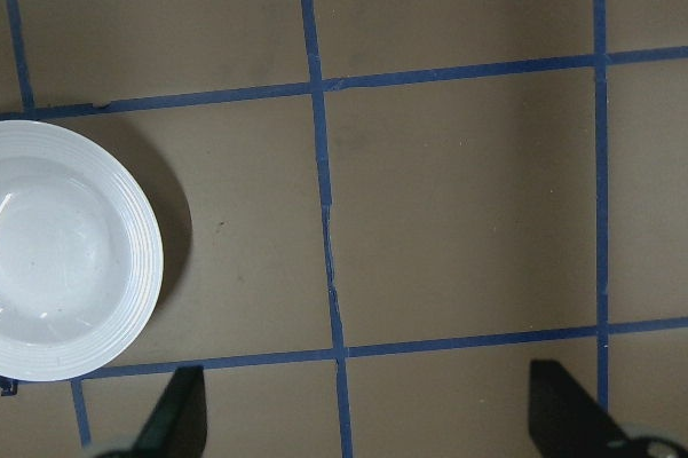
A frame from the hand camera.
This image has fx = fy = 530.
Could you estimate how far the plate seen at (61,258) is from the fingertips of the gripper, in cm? About 39.2 centimetres
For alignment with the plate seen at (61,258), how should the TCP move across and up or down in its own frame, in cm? Left: 24.4 centimetres, then down: 3.6 centimetres
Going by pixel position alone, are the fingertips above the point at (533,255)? No
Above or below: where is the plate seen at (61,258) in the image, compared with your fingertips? Above
